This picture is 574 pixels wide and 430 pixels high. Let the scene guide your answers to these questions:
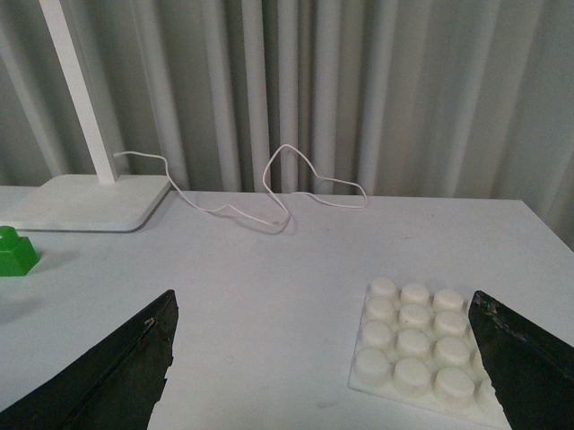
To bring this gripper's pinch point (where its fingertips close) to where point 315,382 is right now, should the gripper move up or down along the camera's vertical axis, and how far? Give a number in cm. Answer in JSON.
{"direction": "down", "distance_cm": 11.5}

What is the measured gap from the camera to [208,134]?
620mm

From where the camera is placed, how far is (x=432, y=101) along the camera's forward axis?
567 millimetres

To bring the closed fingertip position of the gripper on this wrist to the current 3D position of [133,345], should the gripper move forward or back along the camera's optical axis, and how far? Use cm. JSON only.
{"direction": "back", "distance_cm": 2.5}

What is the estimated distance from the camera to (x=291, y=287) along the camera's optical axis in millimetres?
401

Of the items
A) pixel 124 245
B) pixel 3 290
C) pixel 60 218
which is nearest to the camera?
pixel 3 290

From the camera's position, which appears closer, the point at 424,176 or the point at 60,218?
the point at 60,218

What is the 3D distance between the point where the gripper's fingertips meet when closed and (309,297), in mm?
295

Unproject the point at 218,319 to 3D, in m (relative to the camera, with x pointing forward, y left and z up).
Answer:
(0.361, 0.070, -0.101)

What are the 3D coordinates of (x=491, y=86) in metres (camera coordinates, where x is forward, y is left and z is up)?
(0.540, -0.310, 0.203)

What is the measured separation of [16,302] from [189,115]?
37.0cm

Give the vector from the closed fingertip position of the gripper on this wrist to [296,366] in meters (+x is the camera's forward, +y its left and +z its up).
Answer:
(0.213, 0.000, -0.108)

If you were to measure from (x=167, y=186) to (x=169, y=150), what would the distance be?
6.4 cm

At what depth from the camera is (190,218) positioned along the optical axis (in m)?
0.531

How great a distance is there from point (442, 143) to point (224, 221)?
0.372m

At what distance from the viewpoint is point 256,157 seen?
1.930ft

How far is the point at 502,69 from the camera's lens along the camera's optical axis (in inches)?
21.01

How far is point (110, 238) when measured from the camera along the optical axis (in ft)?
1.595

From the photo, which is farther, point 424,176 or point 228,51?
point 424,176

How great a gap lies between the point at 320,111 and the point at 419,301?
1.039 ft

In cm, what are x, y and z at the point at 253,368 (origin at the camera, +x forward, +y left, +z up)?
(31.3, 3.0, -13.1)

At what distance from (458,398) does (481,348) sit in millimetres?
225

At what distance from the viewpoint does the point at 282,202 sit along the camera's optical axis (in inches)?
22.44

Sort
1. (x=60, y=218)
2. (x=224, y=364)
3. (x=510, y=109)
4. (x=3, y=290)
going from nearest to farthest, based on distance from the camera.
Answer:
(x=224, y=364) → (x=3, y=290) → (x=60, y=218) → (x=510, y=109)

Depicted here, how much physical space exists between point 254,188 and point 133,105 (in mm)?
250

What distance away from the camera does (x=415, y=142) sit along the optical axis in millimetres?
604
